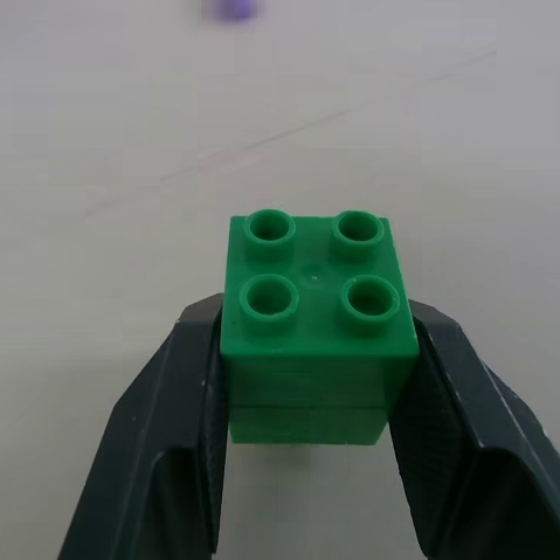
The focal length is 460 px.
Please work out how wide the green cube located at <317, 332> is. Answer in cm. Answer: 3.1 centimetres
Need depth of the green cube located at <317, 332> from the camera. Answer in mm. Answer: 75 millimetres
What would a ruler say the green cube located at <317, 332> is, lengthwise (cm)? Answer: 4.4 centimetres
